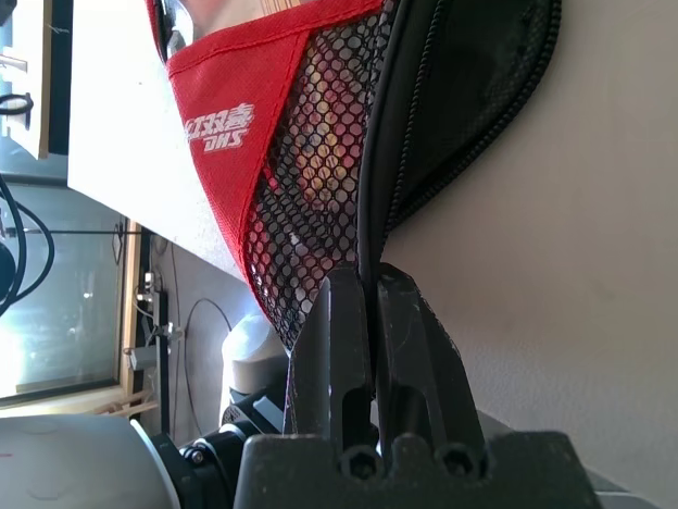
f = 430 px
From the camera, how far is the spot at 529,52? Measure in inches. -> around 4.8 inches
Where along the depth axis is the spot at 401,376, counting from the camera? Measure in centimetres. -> around 8.2 centimetres
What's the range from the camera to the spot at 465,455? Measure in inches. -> around 2.4 inches
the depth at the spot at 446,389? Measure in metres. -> around 0.079 metres
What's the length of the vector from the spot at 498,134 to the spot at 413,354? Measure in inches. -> around 3.2 inches
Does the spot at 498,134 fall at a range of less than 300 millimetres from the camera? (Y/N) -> Y
